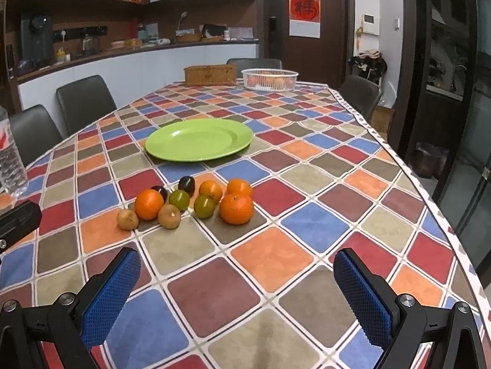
the large orange at (236, 209) real width:
40 millimeters.
depth order the wicker box at (211, 74) vs the large orange at (236, 209) - farther:
The wicker box.
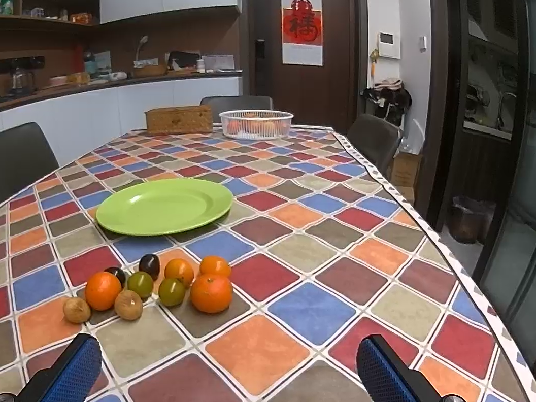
depth order the white basket vs the wicker box - farther:
The wicker box.
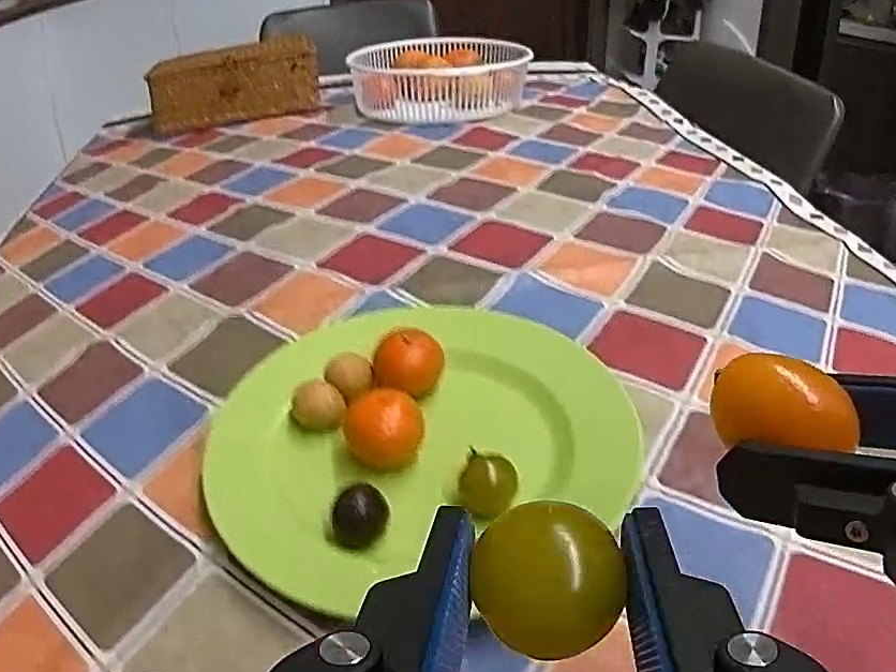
depth order the orange at (782, 401) vs the green tomato at (544, 570) - farther:
The orange.
